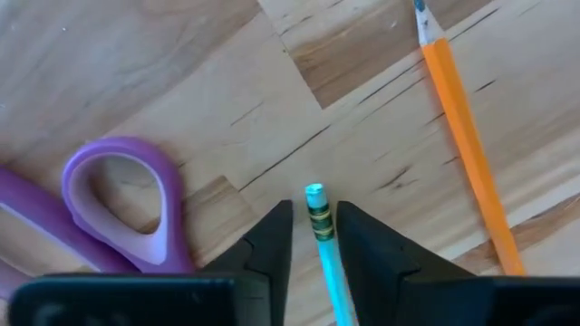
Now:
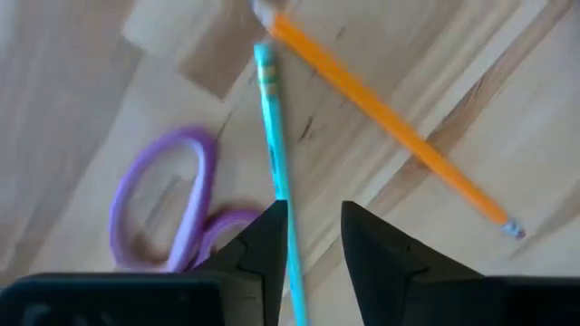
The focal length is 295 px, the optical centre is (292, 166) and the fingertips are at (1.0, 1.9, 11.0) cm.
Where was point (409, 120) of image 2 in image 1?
[505, 201]
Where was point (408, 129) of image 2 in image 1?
[499, 211]
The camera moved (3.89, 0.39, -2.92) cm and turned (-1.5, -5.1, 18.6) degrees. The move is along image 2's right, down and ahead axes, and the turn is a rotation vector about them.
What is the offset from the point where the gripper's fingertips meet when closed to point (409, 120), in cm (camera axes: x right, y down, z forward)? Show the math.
Match in image 1: (505, 201)
Lens distortion: small
Without the rotation = (505, 201) rotated by (1.5, 5.1, -18.6) degrees = (546, 116)
Disparity in x = 546 - 409 = 137 px
Pixels from centre = 546 - 292 = 254 px
Depth = (focal length * move right - pixels from centre * move ahead) / disparity = (295 * 3.89 - 254 * (-2.92)) / 137 = (1147.55 - (-741.68)) / 137 = 1889.23 / 137 = 13.8 cm
Right of the camera = (x - centre x) * depth / focal length = (409 - 292) * 13.8 / 295 = 5.5 cm
Down from the camera = (y - centre y) * depth / focal length = (120 - 166) * 13.8 / 295 = -2.2 cm
Offset = (right, down, depth) - fingertips = (5.5, -2.2, 13.8) - (1.0, 1.9, 11.0) = (4.5, -4.1, 2.8) cm
Would the fingertips close on that exact spot? no
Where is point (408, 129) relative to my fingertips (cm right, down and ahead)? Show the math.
Match in image 1: (499, 211)
Lens distortion: small
Without the rotation = (499, 211) rotated by (1.5, 5.1, -18.6) degrees = (543, 129)
Disparity in x = 543 - 408 = 135 px
Pixels from centre = 543 - 292 = 251 px
Depth = (focal length * move right - pixels from centre * move ahead) / disparity = (295 * 3.89 - 251 * (-2.92)) / 135 = (1147.55 - (-732.92)) / 135 = 1880.47 / 135 = 13.9 cm
Right of the camera = (x - centre x) * depth / focal length = (408 - 292) * 13.9 / 295 = 5.5 cm
Down from the camera = (y - centre y) * depth / focal length = (129 - 166) * 13.9 / 295 = -1.7 cm
Offset = (right, down, depth) - fingertips = (5.5, -1.7, 13.9) - (1.0, 1.9, 11.0) = (4.5, -3.6, 2.9) cm
Would the fingertips close on that exact spot? no
